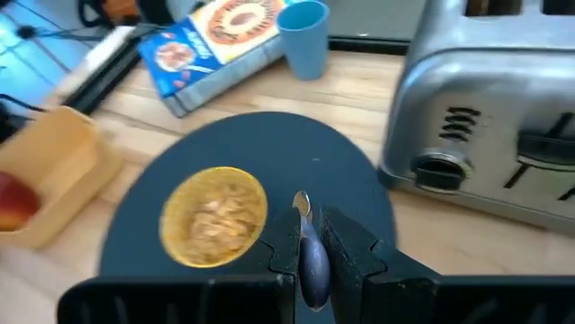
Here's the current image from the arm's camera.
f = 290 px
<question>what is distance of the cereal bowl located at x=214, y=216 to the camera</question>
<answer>0.323 m from the camera.</answer>
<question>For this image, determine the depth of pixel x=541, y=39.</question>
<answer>The depth is 0.191 m.</answer>
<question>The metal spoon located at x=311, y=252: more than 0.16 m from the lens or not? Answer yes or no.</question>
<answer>no</answer>
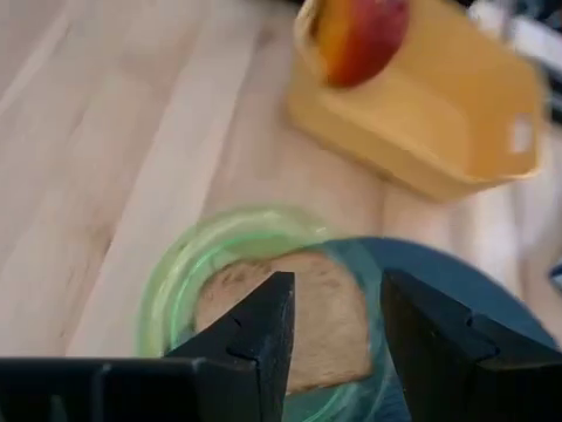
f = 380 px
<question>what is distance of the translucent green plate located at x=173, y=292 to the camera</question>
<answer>0.228 m from the camera.</answer>
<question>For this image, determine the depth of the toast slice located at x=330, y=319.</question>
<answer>The depth is 0.237 m.</answer>
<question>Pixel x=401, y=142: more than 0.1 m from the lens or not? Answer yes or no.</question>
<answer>yes</answer>
